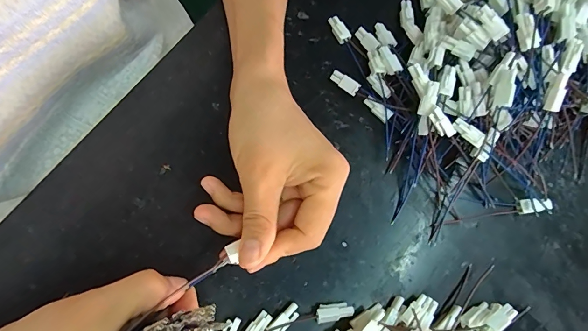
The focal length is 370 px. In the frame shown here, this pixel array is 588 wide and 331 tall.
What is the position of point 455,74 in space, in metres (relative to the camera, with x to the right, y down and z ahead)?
(0.121, -0.068, 0.284)

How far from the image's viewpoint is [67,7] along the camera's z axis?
0.226 m

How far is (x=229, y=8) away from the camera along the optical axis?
0.967 feet

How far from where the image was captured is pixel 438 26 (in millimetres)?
303

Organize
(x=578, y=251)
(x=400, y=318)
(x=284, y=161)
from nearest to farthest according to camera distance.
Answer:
(x=284, y=161)
(x=400, y=318)
(x=578, y=251)

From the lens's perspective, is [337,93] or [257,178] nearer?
[257,178]

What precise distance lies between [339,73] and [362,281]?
0.535 feet

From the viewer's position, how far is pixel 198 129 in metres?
0.287

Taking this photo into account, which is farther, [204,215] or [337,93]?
[337,93]

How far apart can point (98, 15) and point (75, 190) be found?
0.124 m

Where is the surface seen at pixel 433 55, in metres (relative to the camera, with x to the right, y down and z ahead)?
(0.107, -0.084, 0.289)

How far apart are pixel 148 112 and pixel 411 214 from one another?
220 mm

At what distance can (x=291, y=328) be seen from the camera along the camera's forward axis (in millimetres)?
250

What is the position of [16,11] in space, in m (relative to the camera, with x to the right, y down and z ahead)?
(-0.156, -0.086, 0.205)

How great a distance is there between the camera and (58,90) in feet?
0.887

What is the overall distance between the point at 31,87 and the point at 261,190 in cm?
17.3

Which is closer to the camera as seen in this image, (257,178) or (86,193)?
(257,178)

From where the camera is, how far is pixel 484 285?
277 millimetres

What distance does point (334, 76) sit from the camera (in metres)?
0.307

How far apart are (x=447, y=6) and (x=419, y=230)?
16.8 cm

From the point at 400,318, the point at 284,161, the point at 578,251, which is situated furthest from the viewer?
the point at 578,251

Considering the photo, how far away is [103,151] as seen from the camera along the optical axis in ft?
0.900

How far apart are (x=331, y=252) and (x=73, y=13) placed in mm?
235
